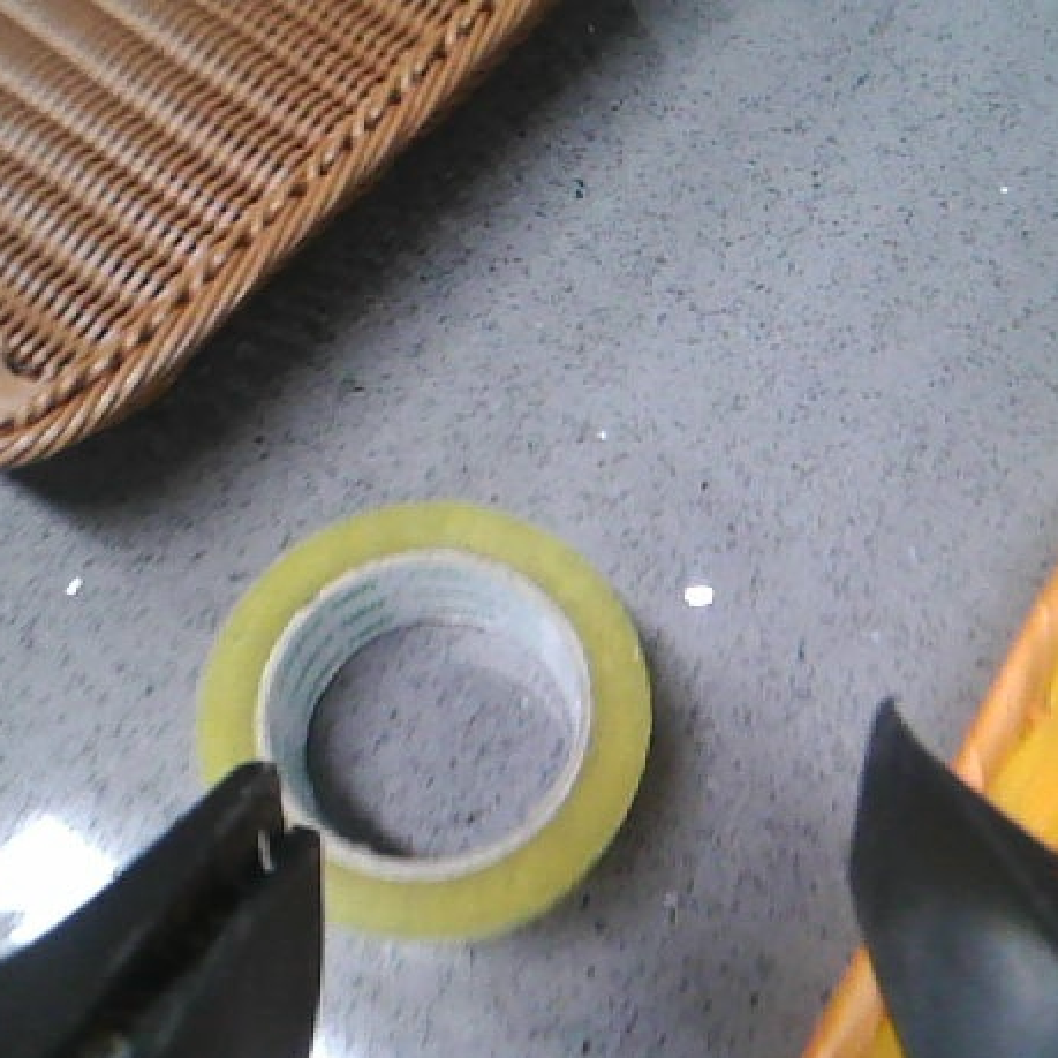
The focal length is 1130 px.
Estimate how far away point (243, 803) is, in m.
0.10
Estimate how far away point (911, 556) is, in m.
0.35
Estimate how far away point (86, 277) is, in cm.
36.1
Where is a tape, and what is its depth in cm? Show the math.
Location: (388, 570)
Opposite edges: (294, 549), (578, 880)
Apparent span = sqrt((578 - 294)^2 + (880 - 549)^2) = 436 px
True span ≈ 10.9 cm
Distance = focal length * true span / apparent span = 1130 * 10.9 / 436 = 28.2 cm
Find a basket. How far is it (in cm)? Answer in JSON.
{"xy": [65, 178], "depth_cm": 37.6}
